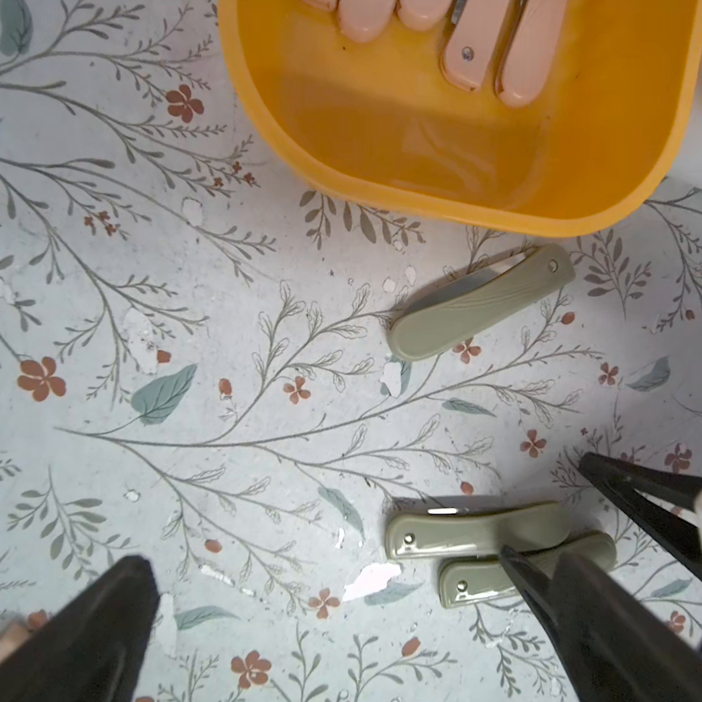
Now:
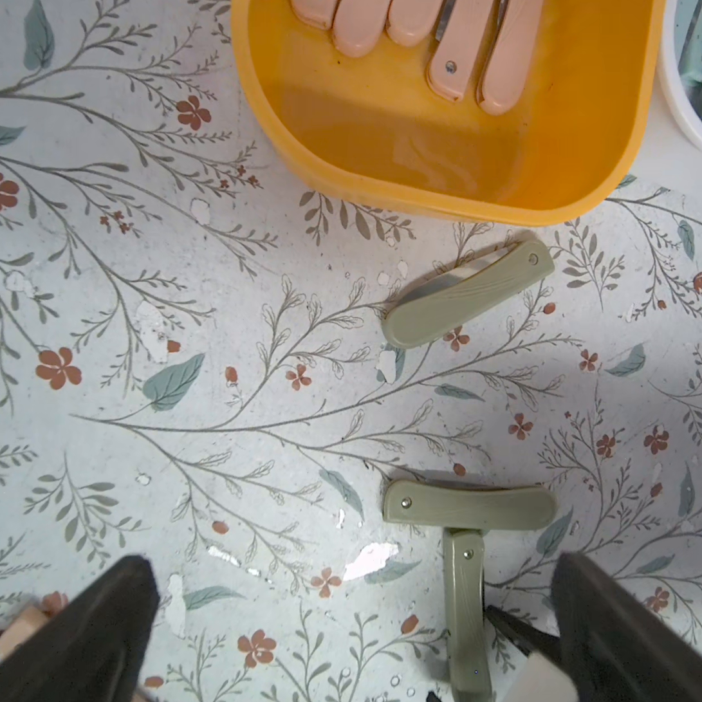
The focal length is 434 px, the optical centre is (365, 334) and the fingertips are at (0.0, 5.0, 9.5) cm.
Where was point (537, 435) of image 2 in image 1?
[551, 452]
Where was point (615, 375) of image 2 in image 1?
[636, 390]
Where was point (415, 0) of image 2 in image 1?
out of view
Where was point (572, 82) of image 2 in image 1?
[603, 72]
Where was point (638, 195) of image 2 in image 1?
[669, 196]
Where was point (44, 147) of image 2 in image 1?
[23, 140]
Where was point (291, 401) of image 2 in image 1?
[288, 415]
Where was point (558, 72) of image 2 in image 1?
[586, 60]
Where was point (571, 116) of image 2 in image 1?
[600, 110]
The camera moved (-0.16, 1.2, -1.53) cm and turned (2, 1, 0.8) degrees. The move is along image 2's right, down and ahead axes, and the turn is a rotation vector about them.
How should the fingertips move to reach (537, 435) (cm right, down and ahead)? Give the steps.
Match in image 1: (551, 452)
Lens distortion: small
With the camera's turn undone = (551, 452) rotated by (-2, -1, -0.8) degrees = (546, 465)
Shift in y = 465 − 435 = 30 px
Pixels from centre = 465 − 334 = 131 px
Depth = (focal length × move down − pixels from centre × move ahead) ÷ shift = (434 × 1.2 − 131 × (-1.53)) ÷ 30 = (520.8 − (-200.43)) ÷ 30 = 721.23 ÷ 30 = 24.0 cm
Right of the camera ≈ 9.6 cm
Down from the camera ≈ 5.3 cm
From the fingertips = (right, down, depth) − fingertips = (9.6, 5.3, 24.0) − (0.0, 5.0, 9.5) = (9.6, 0.3, 14.5) cm
Between the fingers? no
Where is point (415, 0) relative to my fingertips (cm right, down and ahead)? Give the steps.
Match in image 1: out of view, so can't triangulate
Depth by eye ≈ 20.5 cm
Right of the camera ≈ 2.4 cm
Down from the camera ≈ -14.8 cm
From the fingertips = (right, down, depth) − fingertips = (2.4, -14.8, 20.5) − (0.0, 5.0, 9.5) = (2.4, -19.8, 11.0) cm
Between the fingers? no
